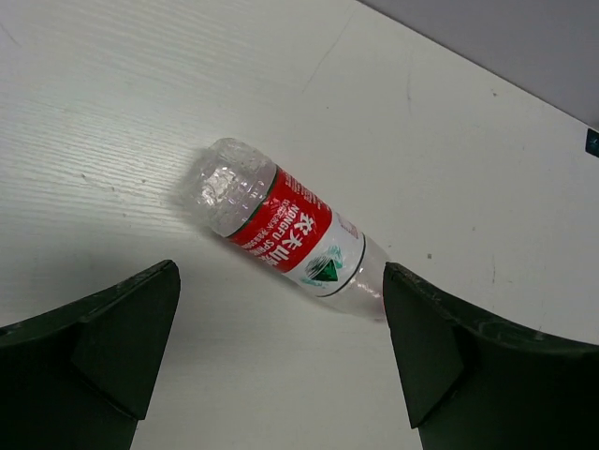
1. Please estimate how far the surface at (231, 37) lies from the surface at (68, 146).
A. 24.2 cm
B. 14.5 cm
B
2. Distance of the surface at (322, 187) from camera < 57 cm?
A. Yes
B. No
A
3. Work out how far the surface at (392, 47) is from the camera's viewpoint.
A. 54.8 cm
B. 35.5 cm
B
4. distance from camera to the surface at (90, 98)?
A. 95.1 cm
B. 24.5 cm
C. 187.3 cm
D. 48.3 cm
B
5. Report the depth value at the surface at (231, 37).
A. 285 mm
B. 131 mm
A
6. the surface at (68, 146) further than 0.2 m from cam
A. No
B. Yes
B
